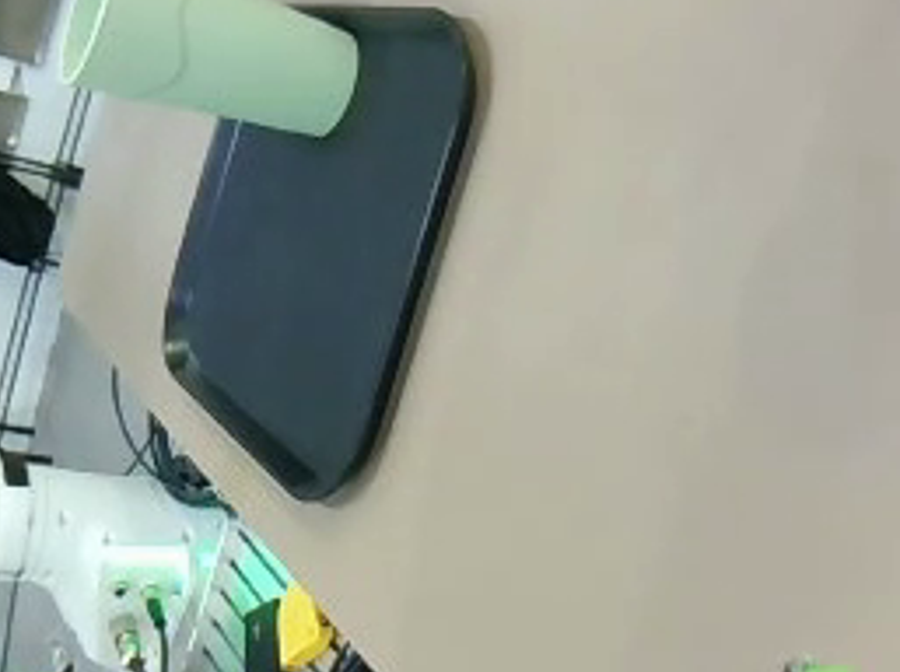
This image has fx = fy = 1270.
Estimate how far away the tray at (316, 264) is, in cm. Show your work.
Actual size ≈ 26.3 cm
Edges: (249, 451), (382, 9)
Size in the image = √((382 - 249)² + (451 - 9)²) = 462 px
Depth = focal length · actual size / size in the image = 1270 · 26.3 / 462 = 72.3 cm
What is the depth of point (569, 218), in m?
0.524
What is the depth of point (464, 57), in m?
0.603
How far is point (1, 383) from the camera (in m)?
4.548
